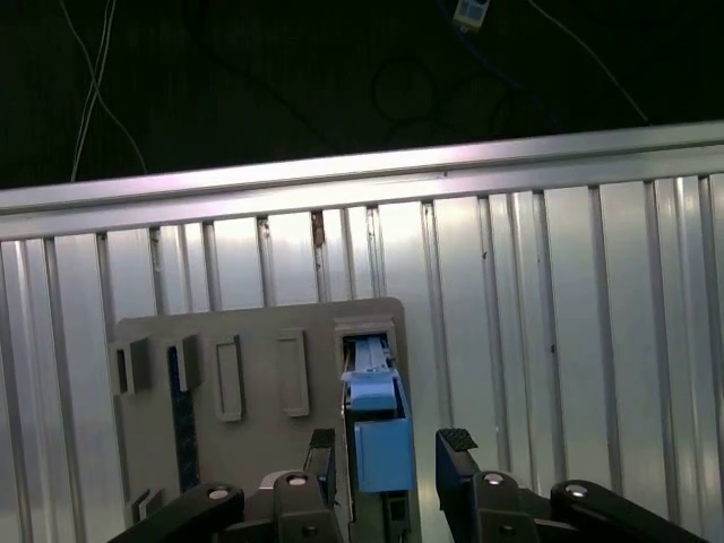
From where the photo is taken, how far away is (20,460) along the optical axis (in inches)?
13.12

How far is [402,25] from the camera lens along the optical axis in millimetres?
1143

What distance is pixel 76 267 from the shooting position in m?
0.330

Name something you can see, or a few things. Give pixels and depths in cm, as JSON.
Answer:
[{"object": "slatted metal table", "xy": [567, 338], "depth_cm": 32.4}, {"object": "edge rail", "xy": [362, 174], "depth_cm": 32.5}]

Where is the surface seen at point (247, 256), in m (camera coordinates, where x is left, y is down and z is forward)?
(0.082, -0.015, 0.328)

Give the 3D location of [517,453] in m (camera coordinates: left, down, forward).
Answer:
(-0.115, 0.129, 0.325)

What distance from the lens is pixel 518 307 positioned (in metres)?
0.326

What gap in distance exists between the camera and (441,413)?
1.070ft

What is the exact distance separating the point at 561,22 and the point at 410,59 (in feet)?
1.306

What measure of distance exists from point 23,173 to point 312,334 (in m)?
1.263

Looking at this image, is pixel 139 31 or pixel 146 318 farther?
pixel 139 31

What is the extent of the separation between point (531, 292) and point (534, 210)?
5.9 cm

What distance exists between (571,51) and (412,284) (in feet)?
3.669

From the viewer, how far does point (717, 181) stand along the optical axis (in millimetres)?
319

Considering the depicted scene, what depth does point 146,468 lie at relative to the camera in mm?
325

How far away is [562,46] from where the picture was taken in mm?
1136

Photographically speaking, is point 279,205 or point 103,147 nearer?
point 279,205

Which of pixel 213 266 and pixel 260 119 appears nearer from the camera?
pixel 213 266
